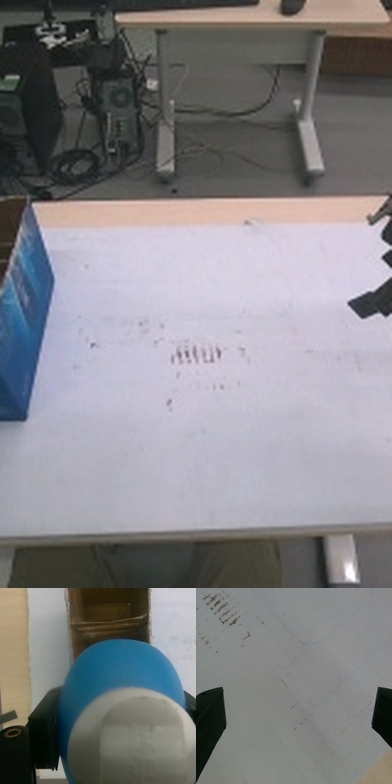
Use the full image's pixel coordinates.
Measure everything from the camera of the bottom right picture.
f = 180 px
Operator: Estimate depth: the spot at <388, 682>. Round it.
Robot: Roughly 30 cm.
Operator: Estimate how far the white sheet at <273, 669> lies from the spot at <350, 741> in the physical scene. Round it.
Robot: Looks like 16 cm.
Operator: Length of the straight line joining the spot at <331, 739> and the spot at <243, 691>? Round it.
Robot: About 15 cm.
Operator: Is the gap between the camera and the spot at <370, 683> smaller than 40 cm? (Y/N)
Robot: Y
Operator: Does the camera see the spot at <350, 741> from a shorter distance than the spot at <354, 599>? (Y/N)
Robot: Y
